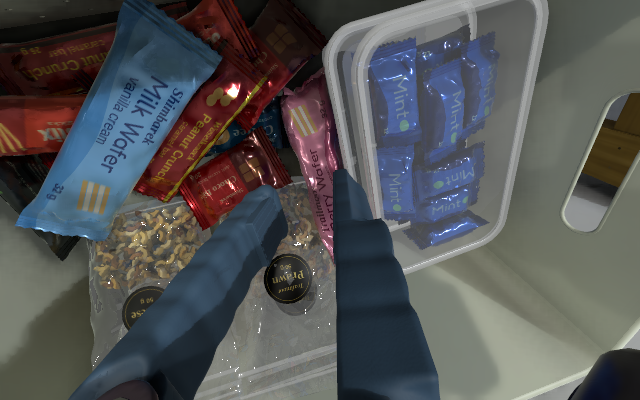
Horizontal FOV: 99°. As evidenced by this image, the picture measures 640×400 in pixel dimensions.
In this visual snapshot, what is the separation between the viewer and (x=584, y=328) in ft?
0.685

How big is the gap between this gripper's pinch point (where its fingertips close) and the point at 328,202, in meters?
0.036

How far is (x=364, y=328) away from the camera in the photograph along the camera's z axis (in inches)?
2.79

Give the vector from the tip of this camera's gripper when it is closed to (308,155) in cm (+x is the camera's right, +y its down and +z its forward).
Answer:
(-2.1, -3.3, 3.6)

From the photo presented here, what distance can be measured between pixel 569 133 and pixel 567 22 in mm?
66

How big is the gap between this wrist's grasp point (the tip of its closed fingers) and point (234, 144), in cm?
10.2

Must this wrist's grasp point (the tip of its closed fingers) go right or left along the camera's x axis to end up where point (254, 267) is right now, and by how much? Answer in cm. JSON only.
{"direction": "left", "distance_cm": 4.9}

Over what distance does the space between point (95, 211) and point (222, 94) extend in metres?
0.120

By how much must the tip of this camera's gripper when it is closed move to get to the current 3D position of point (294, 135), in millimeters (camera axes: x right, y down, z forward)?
(-33, -49, 34)

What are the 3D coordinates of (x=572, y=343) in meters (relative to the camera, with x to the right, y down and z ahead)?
(0.199, 0.113, 0.216)

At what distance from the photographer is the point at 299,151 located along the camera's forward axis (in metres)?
0.229

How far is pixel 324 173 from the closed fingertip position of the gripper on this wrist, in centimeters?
4.0

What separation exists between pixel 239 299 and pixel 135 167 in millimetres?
118

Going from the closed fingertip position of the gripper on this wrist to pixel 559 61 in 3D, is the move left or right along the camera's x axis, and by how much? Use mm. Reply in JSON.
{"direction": "right", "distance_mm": 140}

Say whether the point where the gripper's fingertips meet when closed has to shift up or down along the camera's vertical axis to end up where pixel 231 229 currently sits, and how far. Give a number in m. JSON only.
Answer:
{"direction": "down", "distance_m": 0.020}

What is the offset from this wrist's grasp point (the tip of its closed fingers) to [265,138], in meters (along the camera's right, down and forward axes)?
(-0.056, -0.046, 0.030)

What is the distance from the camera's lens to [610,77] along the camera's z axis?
15.3 cm

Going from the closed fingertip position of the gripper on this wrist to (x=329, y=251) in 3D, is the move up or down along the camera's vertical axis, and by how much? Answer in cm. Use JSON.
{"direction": "down", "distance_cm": 4.8}

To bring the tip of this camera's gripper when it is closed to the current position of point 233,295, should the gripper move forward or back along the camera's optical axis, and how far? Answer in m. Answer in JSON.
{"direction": "back", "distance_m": 0.061}

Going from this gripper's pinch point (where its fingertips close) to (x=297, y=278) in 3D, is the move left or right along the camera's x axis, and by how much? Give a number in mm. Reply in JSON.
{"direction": "left", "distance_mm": 30}
